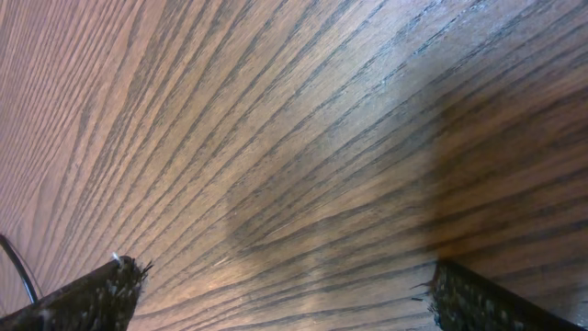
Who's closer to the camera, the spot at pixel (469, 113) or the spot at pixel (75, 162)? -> spot at pixel (469, 113)
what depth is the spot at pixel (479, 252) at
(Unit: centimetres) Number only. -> 9.0
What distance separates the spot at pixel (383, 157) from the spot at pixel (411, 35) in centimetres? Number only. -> 3.8
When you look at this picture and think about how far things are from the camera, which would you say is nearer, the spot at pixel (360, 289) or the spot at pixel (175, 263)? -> spot at pixel (360, 289)
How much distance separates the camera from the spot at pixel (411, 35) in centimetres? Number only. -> 8.6
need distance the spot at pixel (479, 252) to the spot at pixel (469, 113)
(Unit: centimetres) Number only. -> 4.2
